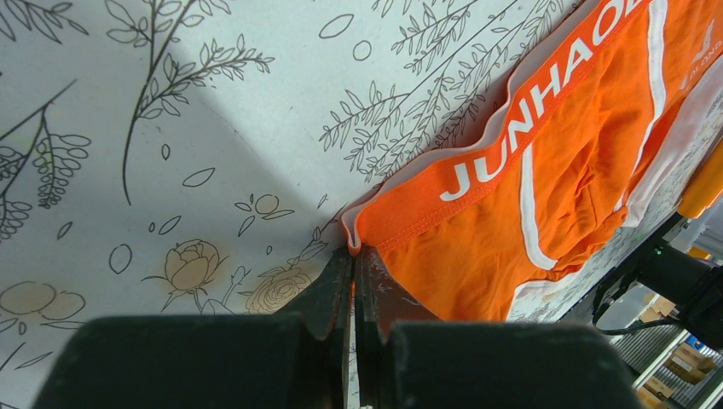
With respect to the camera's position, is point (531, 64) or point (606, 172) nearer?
point (531, 64)

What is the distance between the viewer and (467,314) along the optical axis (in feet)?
0.758

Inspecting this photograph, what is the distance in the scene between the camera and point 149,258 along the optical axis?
0.341 feet

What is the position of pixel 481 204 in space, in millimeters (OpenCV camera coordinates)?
(57, -2, 177)

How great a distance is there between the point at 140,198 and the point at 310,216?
5.3 centimetres

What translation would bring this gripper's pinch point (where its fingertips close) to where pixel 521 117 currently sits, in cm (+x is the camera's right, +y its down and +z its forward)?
(7.0, -5.8, 0.7)

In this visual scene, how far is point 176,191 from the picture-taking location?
0.323 feet

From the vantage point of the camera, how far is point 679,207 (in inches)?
18.73

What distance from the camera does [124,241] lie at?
3.84 inches

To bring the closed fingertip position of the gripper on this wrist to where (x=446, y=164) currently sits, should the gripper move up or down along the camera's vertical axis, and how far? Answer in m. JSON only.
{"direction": "up", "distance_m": 0.036}

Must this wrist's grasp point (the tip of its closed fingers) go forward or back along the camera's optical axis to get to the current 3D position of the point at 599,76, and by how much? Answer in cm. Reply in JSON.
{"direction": "forward", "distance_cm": 3.1}

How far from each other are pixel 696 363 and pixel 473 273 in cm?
399.4

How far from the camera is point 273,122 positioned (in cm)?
10.4

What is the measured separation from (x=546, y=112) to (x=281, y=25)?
0.408 feet

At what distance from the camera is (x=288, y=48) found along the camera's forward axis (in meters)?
0.096

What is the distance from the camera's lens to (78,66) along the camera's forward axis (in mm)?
74

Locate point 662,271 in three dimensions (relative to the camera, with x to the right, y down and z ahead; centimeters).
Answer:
(38.9, 8.2, 47.0)

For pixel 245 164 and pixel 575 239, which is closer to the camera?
pixel 245 164

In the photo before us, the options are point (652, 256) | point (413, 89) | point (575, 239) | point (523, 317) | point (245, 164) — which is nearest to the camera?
point (245, 164)

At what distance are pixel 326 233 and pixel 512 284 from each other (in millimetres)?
172

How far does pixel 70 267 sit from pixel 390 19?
0.362ft

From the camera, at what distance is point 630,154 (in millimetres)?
234

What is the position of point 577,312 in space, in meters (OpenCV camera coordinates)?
(0.277, 0.134, 0.470)

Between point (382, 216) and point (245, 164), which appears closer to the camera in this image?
point (245, 164)

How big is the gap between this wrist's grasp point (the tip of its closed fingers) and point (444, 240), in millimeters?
50

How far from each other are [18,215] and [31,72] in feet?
0.106

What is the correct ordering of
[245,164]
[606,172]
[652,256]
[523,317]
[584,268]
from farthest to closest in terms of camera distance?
[652,256]
[584,268]
[523,317]
[606,172]
[245,164]
